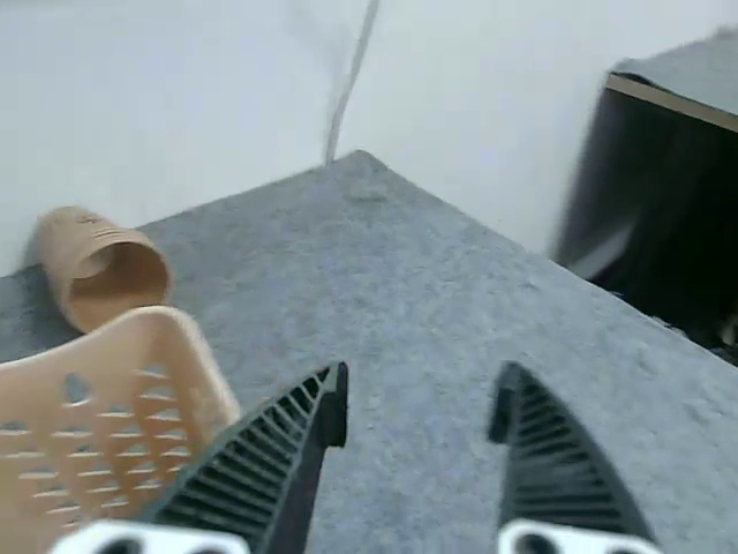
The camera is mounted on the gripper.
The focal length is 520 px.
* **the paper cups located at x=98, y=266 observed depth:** 455 millimeters
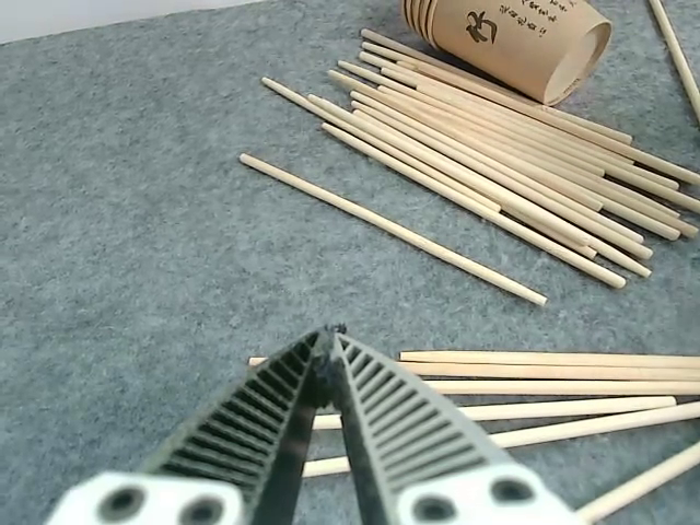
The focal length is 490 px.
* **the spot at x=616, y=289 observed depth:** 231 millimeters
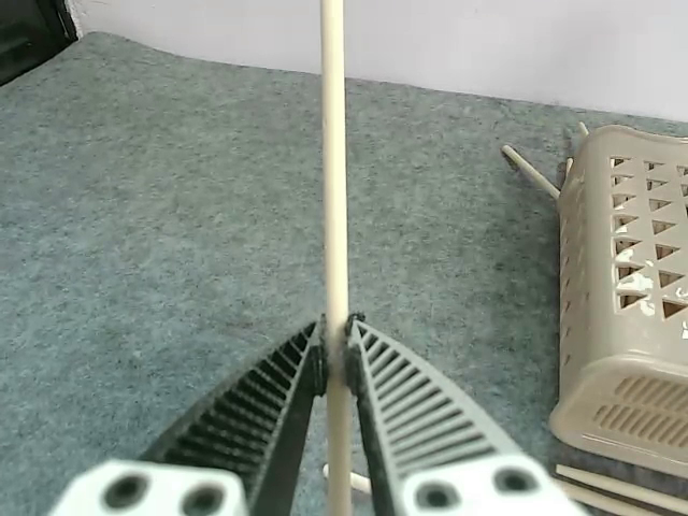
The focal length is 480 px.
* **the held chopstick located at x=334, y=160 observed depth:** 129 millimeters
